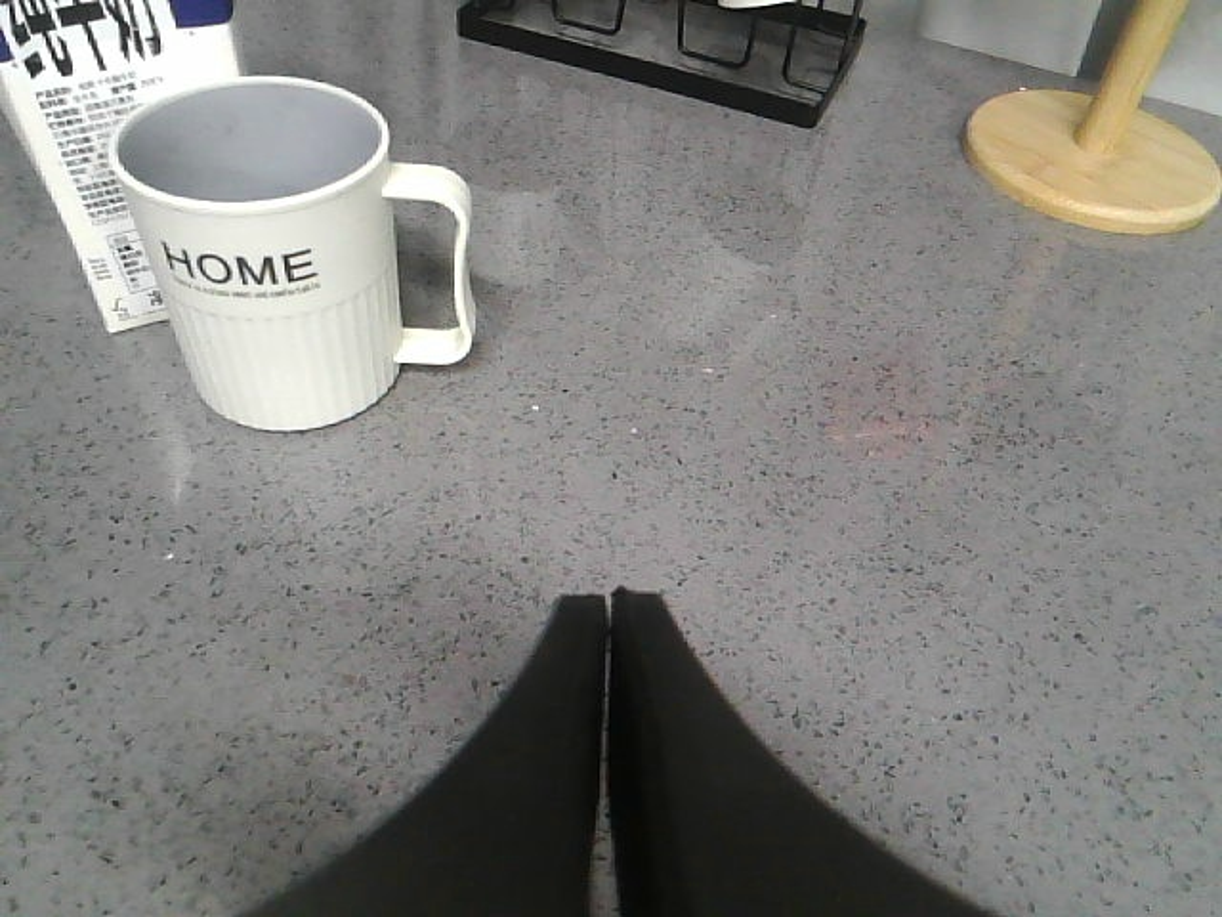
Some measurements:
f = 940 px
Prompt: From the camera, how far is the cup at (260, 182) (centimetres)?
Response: 34.3 centimetres

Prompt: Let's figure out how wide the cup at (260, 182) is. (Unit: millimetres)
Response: 103 millimetres

